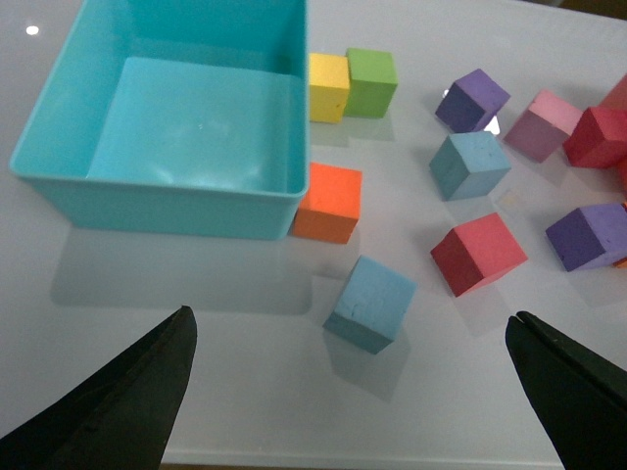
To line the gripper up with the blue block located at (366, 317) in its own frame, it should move 0.037 m to the right and 0.153 m down.
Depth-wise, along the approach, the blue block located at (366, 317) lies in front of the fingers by 0.177 m.
